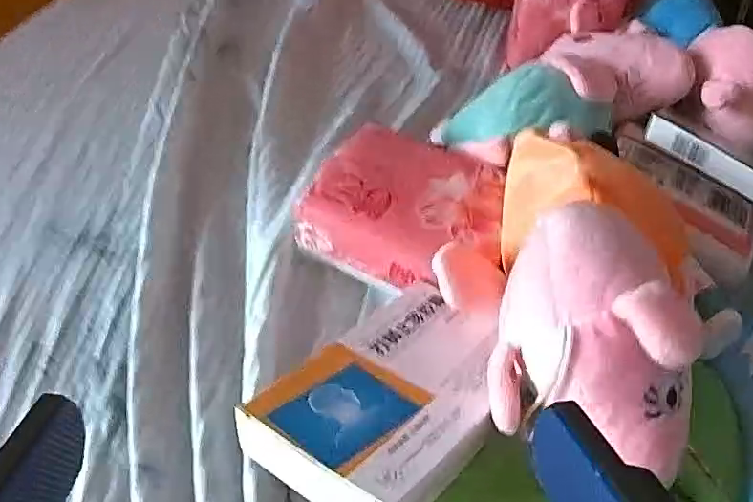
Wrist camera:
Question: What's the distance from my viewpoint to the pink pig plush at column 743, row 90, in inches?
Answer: 12.0in

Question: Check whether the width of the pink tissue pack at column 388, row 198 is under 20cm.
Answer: yep

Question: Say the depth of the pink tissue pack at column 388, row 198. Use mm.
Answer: 310mm

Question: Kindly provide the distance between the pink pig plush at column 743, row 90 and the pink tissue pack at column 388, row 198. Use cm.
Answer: 26.4cm

